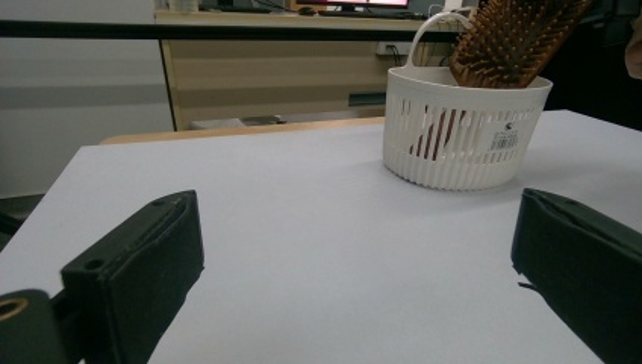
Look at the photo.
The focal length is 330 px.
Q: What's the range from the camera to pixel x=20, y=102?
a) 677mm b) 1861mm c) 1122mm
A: c) 1122mm
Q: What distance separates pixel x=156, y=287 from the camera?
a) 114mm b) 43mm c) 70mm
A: c) 70mm
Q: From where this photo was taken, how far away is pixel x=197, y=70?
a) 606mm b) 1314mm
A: b) 1314mm
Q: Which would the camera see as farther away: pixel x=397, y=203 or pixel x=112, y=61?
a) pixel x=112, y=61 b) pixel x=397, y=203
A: a) pixel x=112, y=61
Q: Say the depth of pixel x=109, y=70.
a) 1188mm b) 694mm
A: a) 1188mm
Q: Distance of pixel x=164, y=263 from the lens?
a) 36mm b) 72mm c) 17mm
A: b) 72mm
